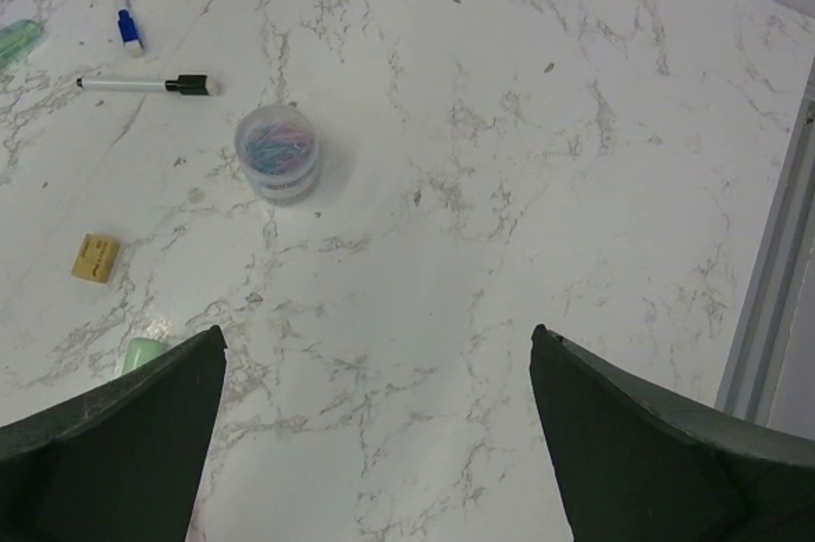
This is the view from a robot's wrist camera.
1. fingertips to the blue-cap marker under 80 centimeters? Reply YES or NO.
YES
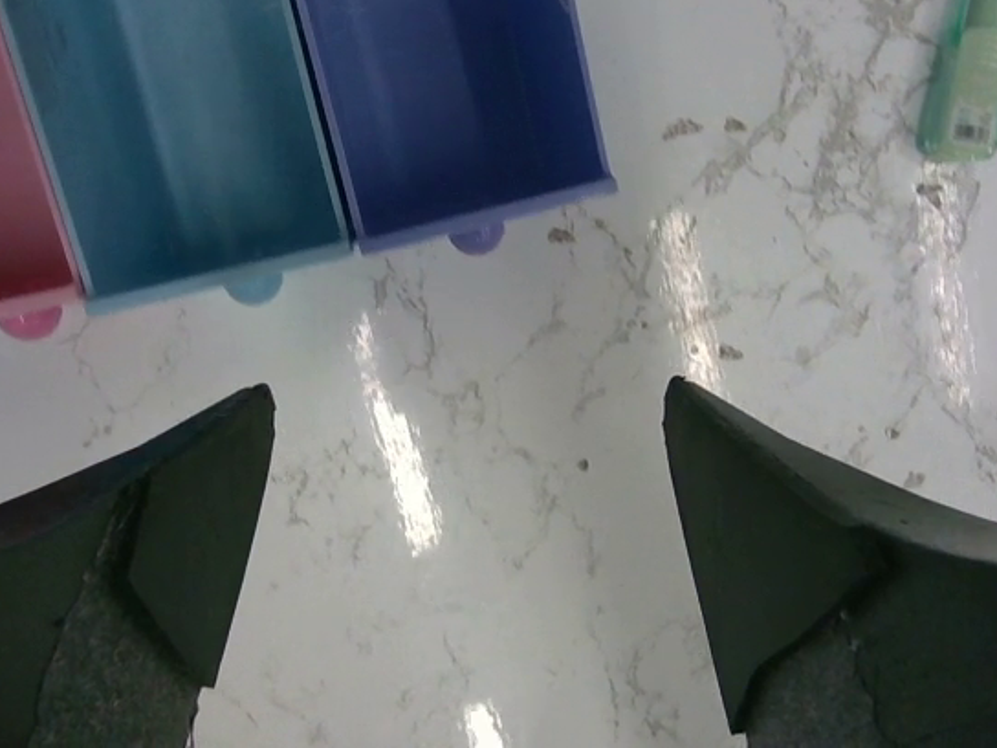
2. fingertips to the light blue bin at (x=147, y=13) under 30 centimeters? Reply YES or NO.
YES
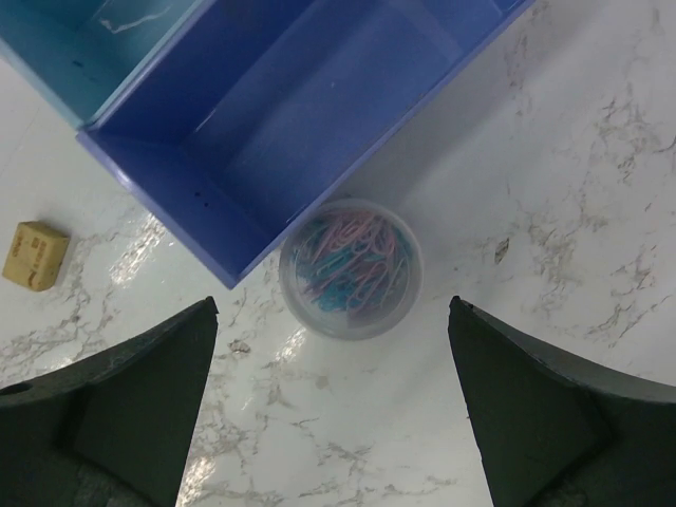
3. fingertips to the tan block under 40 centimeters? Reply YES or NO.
YES
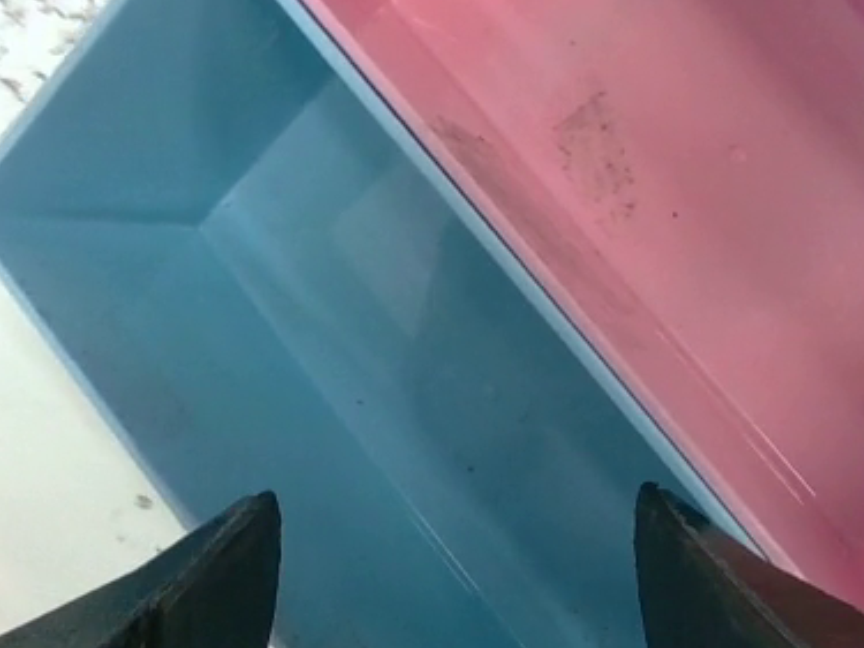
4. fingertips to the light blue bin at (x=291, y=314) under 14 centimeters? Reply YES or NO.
YES
